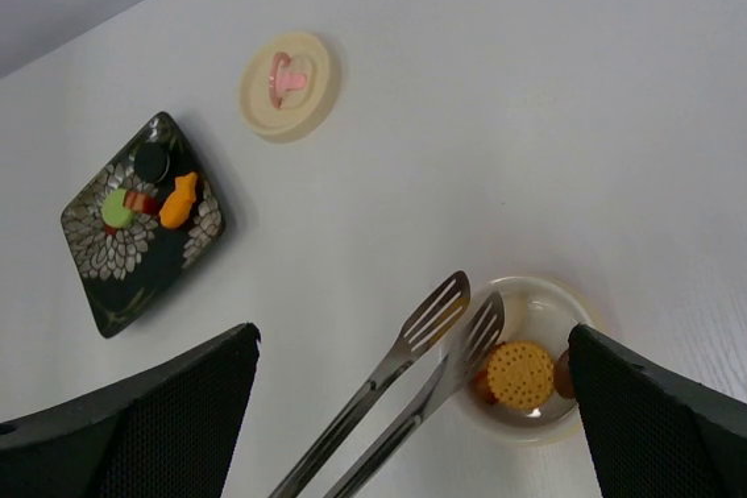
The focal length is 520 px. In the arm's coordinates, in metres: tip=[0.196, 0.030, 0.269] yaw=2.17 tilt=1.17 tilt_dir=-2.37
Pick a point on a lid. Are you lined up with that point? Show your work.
Lid: pixel (291, 78)
Where the gripper would land if it went straight down: (540, 369)
Gap right in the image ≈ -0.229 m
Gap up in the image ≈ 0.289 m
Image right, in the arm's axes = (cos(yaw), sin(yaw)) = (cos(2.17), sin(2.17)) = (-0.564, 0.826)
Image up, in the arm's axes = (-sin(yaw), cos(yaw)) = (-0.826, -0.564)
Move = gap right · image right + gap up · image up = -0.229 · (-0.564, 0.826) + 0.289 · (-0.826, -0.564) = (-0.110, -0.352) m
Target = tip + move = (0.196, 0.030) + (-0.110, -0.352) = (0.086, -0.322) m
Distance to move = √((-0.110)² + (-0.352)²) = 0.369 m
Lined up (within 0.02 m)? 0.369 ≥ 0.02, so no
